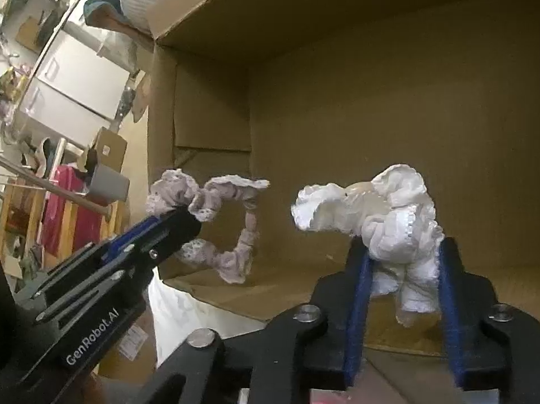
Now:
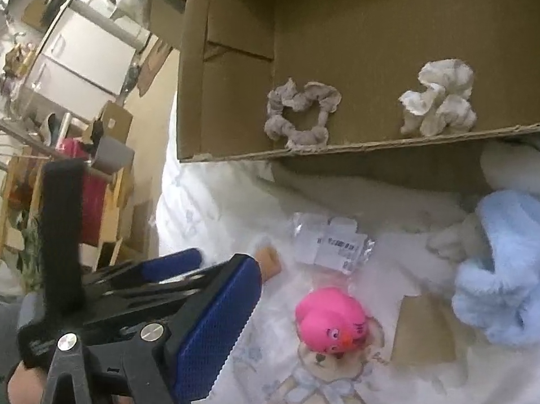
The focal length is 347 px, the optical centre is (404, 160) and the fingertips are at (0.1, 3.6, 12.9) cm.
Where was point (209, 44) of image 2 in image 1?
[178, 149]
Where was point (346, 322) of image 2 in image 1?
out of view
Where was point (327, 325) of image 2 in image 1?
out of view
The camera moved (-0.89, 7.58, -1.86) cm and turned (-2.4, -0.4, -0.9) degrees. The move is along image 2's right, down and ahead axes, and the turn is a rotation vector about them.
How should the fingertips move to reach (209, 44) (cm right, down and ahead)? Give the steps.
In image 1: (178, 149)
Lens distortion: too large to triangulate
Depth ~ 24.2 cm
Right of the camera ~ -16.1 cm
Down from the camera ~ -9.6 cm
From the fingertips = (right, down, depth) - fingertips = (-16.1, -9.6, 24.2) - (0.1, 3.6, 12.9) = (-16.2, -13.2, 11.3) cm
Between the fingers? no
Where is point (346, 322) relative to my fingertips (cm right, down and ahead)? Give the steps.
In image 1: out of view, so can't triangulate
Depth ~ 19.4 cm
Right of the camera ~ -3.6 cm
Down from the camera ~ 9.9 cm
From the fingertips = (right, down, depth) - fingertips = (-3.6, 9.9, 19.4) - (0.1, 3.6, 12.9) = (-3.7, 6.3, 6.5) cm
Between the fingers? no
